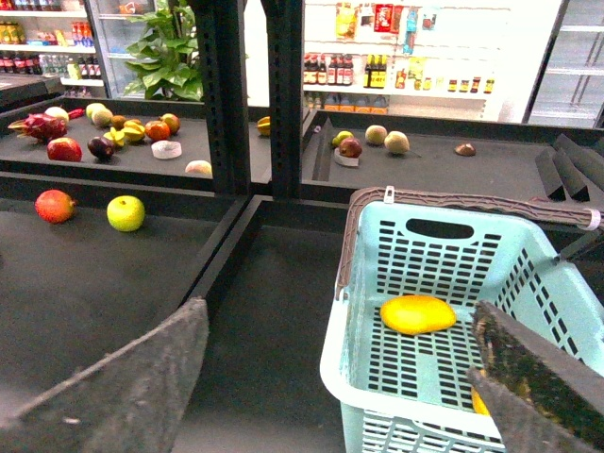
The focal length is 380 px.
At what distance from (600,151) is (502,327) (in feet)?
5.575

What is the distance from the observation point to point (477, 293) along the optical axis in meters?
0.647

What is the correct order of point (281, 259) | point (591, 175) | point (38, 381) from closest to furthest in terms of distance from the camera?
point (38, 381)
point (281, 259)
point (591, 175)

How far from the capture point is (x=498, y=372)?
8.9 cm

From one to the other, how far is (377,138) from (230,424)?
1181 millimetres

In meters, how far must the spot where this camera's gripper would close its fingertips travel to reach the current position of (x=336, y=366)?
0.273

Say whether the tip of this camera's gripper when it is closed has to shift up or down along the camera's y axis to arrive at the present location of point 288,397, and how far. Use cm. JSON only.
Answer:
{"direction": "down", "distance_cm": 21.2}

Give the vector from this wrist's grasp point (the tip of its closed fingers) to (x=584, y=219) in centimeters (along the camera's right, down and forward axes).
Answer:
(28.6, -3.4, 28.6)

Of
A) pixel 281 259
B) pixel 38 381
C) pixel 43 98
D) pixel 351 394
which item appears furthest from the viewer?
pixel 43 98

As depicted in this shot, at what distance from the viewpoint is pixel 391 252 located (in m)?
0.644

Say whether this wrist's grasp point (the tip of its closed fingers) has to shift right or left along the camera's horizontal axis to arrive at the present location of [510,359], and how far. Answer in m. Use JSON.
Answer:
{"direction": "right", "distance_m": 0.038}

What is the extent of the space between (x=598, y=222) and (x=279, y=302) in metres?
0.479

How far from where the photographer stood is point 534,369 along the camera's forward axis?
7.6 centimetres

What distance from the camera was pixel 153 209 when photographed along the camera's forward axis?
37.33 inches

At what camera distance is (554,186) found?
43.24 inches

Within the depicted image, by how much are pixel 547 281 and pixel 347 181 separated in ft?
2.349

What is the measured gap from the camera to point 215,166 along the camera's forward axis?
0.889m

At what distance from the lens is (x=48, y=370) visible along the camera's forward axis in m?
0.562

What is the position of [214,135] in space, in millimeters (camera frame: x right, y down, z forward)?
(-195, -215, 845)

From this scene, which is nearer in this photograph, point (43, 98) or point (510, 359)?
point (510, 359)

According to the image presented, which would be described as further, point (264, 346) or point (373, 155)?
point (373, 155)

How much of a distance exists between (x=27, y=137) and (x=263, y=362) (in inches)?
57.40

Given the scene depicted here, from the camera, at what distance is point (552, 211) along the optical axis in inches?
15.15

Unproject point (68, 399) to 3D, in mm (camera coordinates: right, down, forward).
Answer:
(-41, 29, 65)

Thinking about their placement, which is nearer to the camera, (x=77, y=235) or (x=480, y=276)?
(x=480, y=276)

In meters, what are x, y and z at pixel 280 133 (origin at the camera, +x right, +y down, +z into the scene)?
(-0.047, -0.219, 0.845)
